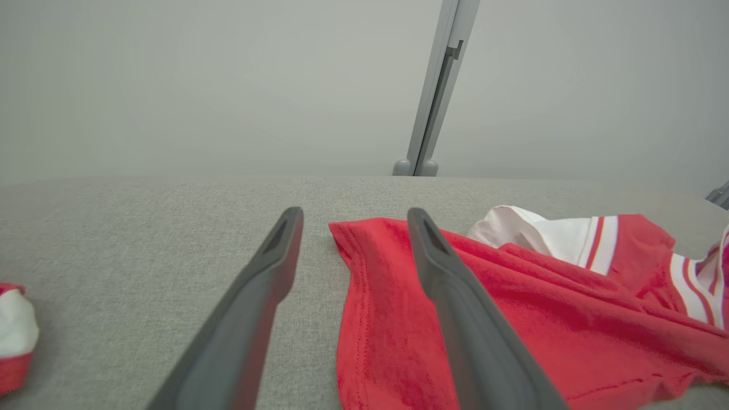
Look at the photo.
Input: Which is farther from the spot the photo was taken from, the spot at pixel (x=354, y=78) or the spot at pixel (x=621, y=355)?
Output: the spot at pixel (x=354, y=78)
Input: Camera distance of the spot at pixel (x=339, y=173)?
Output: approximately 26.0 inches
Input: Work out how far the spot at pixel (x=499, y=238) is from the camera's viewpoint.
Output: approximately 8.8 inches
